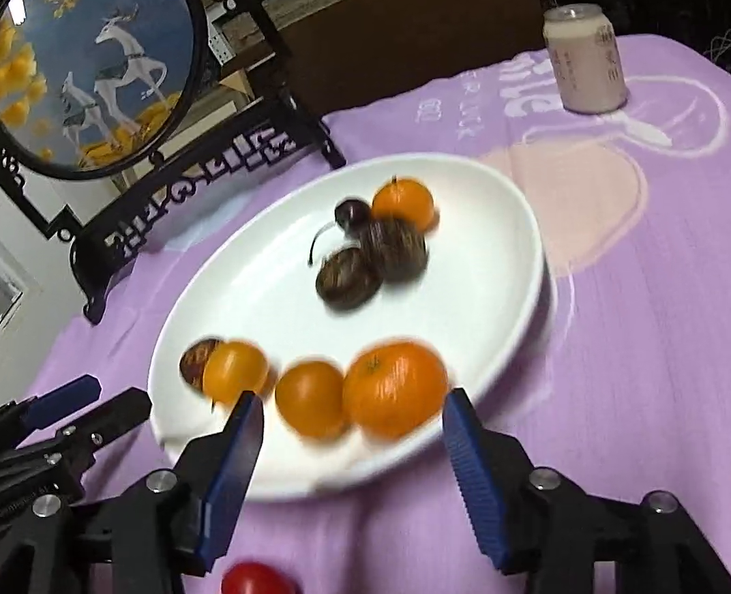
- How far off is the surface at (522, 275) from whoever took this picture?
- The surface at (522, 275) sits about 18.6 centimeters away.
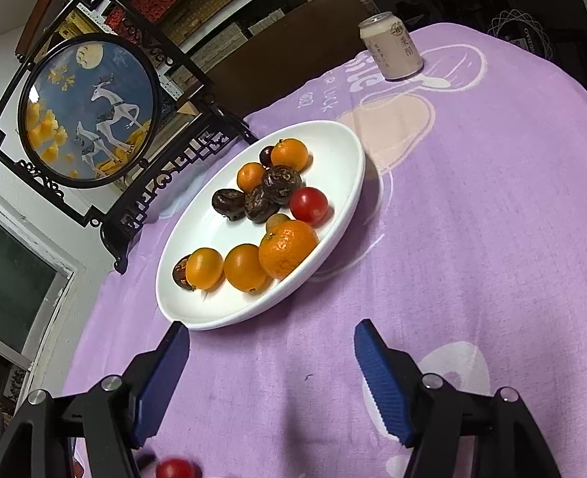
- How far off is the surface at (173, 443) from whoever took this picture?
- The surface at (173, 443) sits about 18.0 centimeters away.
